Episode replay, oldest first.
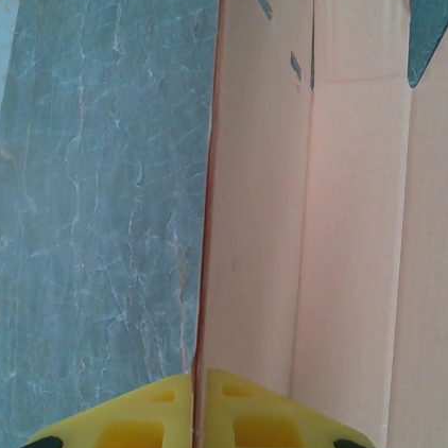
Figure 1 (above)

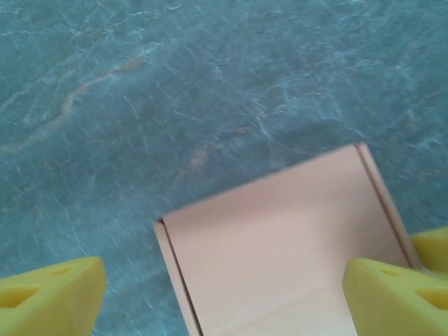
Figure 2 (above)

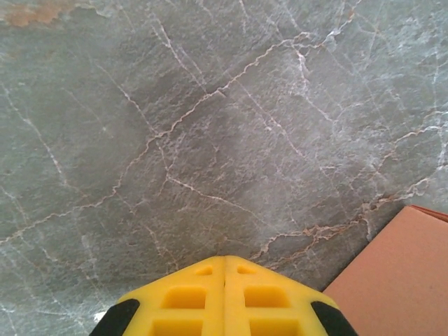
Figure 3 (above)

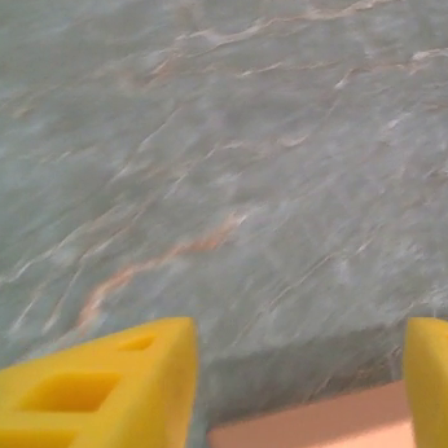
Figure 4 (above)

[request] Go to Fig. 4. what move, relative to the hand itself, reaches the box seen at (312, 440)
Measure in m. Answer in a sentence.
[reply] The fingertips will meet the box seen at (312, 440) after a gripper-frame move of 0.006 m to the right, 0.141 m down and 0.077 m forward.
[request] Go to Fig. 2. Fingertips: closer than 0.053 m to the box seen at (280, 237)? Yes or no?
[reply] No.
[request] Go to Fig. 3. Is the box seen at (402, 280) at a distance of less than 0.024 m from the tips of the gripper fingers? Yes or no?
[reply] No.
